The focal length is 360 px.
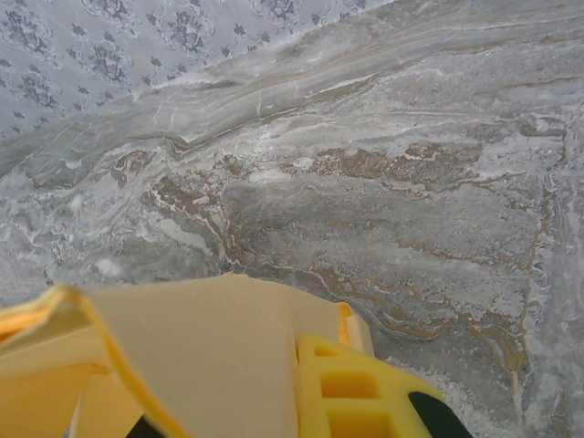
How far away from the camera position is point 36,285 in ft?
1.057

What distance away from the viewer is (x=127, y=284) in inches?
11.23

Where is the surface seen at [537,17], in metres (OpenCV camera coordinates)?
(0.200, -0.165, 0.289)

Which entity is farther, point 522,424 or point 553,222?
point 553,222

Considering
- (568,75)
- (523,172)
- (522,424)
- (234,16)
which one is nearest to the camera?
(522,424)

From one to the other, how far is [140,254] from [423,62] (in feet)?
0.958

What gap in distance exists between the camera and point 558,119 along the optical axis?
0.234m

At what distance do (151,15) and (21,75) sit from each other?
0.665ft

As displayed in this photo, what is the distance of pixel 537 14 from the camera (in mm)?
292

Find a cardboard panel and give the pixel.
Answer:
[210,347]

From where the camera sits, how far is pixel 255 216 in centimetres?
27.8

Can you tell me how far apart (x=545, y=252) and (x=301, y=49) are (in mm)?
301

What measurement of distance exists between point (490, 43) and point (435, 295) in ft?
0.736

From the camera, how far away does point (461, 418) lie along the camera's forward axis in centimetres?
16.9

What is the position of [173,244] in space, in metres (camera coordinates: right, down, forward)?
(-0.098, 0.020, 0.292)

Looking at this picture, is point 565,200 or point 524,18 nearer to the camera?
point 565,200

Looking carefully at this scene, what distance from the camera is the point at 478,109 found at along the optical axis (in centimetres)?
26.1

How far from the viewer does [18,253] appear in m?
0.356
